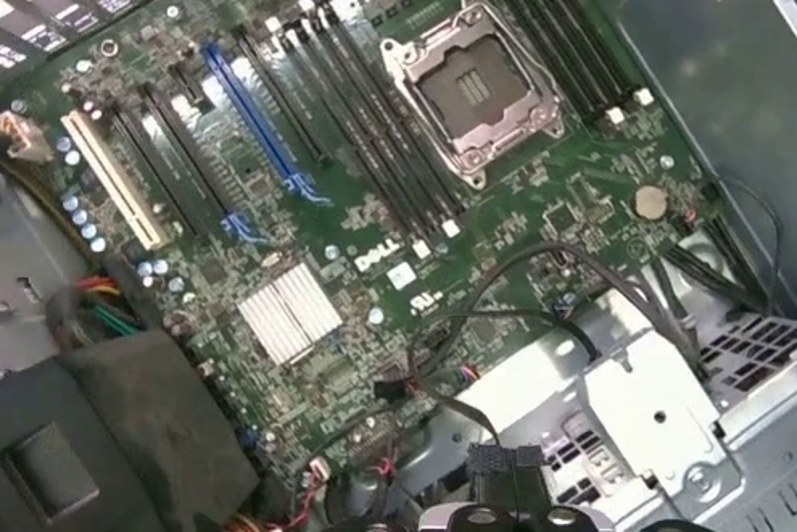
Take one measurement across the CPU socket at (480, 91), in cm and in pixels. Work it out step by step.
True size ~ 8.3 cm
Opposite edges: (438, 26), (515, 145)
Size in pixels = sqrt((515 - 438)**2 + (145 - 26)**2) = 142 px
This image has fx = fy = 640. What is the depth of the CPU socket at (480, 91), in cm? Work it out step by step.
Distance from the camera = focal length * true size / size in pixels = 640 * 8.3 / 142 = 37.4 cm
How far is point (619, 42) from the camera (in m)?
0.381
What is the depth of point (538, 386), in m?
0.383
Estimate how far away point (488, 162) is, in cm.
37.4
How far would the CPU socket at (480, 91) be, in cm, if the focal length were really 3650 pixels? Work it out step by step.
Distance from the camera = focal length * true size / size in pixels = 3650 * 8.3 / 142 = 213.3 cm
